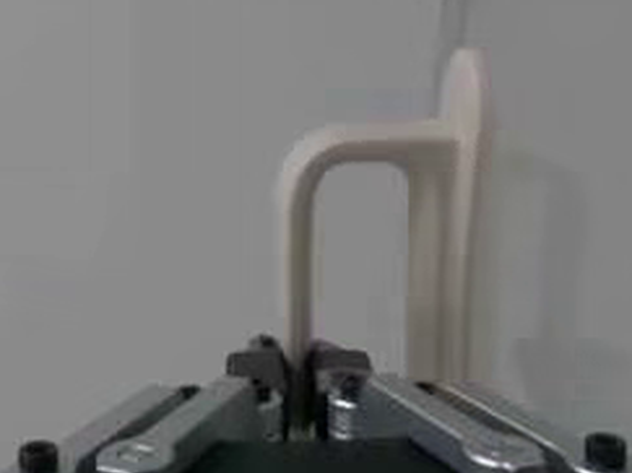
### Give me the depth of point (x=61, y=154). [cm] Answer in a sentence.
The depth is 51.0 cm.

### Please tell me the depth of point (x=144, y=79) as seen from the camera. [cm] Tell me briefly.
Around 49.7 cm.

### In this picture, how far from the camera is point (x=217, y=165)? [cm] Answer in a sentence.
The depth is 51.1 cm.

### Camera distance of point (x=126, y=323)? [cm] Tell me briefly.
Somewhere near 53.9 cm.

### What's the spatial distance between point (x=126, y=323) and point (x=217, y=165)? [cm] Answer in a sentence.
It comes to 11.8 cm.

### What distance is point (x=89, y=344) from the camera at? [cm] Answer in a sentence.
I'd estimate 54.3 cm.

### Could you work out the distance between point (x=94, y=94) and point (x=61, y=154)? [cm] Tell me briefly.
roughly 4.3 cm

